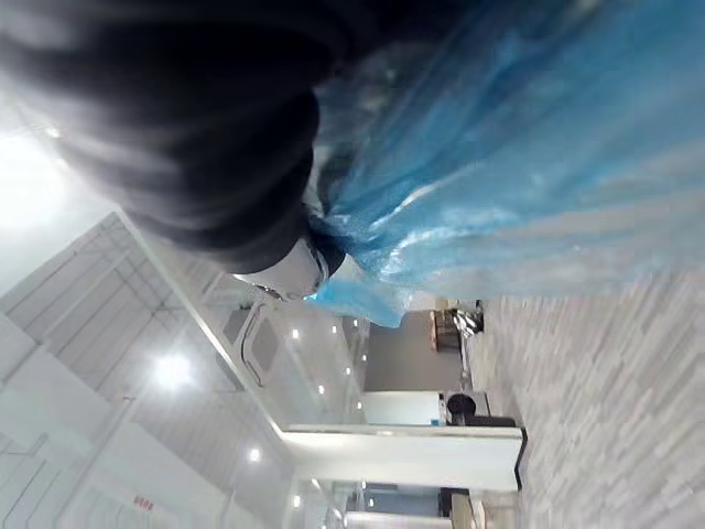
Operator: Tell me the distance from the camera to the surface at (x=498, y=212).
(A) 3.8 inches
(B) 7.0 inches
Robot: A
Operator: Are the camera and the surface at (x=325, y=202) more than 5.5 inches apart?
(A) No
(B) Yes
Robot: A
Operator: Depth to the surface at (x=336, y=117), please.
(A) 5.0 inches
(B) 3.1 inches
(C) 1.9 inches
Robot: B
Operator: Would you say the surface at (x=690, y=35) sits under 2 inches away from the camera?
(A) Yes
(B) No
Robot: B
Operator: Which one is farther, camera-wise: the surface at (x=419, y=75) or the surface at (x=334, y=216)?
(A) the surface at (x=334, y=216)
(B) the surface at (x=419, y=75)
Robot: A
Operator: Does the gap between the lens and the surface at (x=336, y=49) exceed 5 inches?
(A) No
(B) Yes
Robot: A
